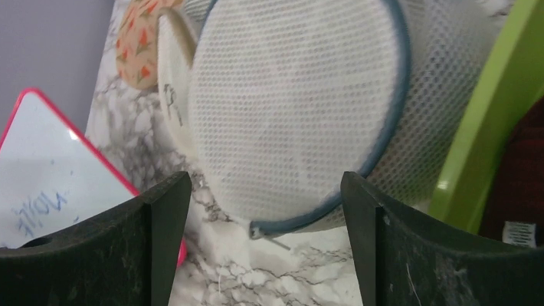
With the camera held level facing north, which way from centre lies the whiteboard @ 52,184, west or east? Answer: west
A crop window starts centred on the image; to bring it closer to the whiteboard @ 52,184, should it slide left or right? Answer: left
